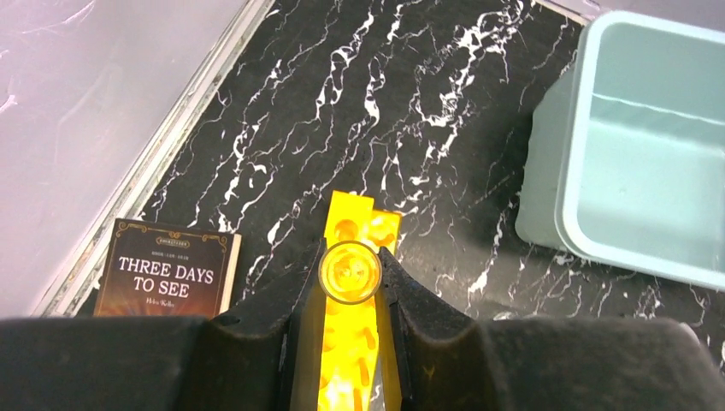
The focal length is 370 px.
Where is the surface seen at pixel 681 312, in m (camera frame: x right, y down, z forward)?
(0.373, 0.118, 0.417)

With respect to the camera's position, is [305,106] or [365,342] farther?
[305,106]

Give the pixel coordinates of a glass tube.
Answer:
[349,271]

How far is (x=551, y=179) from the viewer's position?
333mm

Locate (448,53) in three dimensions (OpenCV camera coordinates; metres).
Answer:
(0.116, -0.194, 0.460)

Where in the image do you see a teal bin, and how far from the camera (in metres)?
[568,171], 0.289 metres

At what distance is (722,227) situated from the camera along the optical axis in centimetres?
42.3

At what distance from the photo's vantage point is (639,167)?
1.427 ft

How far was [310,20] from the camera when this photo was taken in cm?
46.4

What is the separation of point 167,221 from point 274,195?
0.415ft

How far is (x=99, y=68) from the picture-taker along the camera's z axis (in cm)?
35.1

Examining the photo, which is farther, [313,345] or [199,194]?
[199,194]

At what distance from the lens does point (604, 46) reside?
1.100ft

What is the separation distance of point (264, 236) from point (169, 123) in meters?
0.182

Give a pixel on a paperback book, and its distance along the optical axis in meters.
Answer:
[167,274], 0.406 meters

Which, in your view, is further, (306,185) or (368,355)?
(306,185)

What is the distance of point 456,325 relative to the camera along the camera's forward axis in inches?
2.91

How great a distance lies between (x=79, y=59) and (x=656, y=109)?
0.587 metres

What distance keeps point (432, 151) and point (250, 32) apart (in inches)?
10.66

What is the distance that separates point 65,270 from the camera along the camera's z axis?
428mm

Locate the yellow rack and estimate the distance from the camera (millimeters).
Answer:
[350, 377], 387 millimeters
